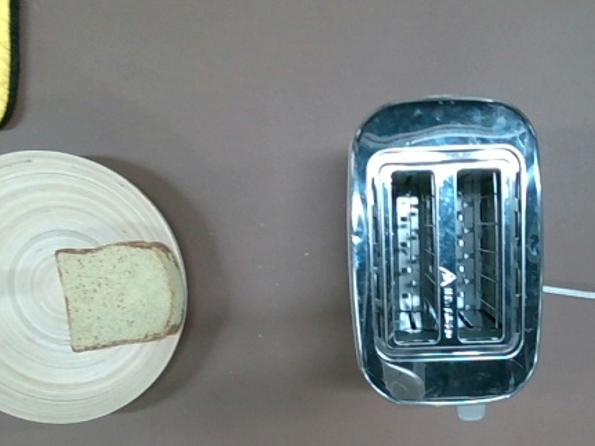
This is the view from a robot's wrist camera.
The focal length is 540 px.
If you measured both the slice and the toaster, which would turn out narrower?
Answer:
slice
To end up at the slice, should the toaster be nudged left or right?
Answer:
left
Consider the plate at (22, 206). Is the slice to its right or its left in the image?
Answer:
right
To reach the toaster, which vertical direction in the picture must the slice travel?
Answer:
up
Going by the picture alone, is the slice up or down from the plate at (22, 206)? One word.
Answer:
down
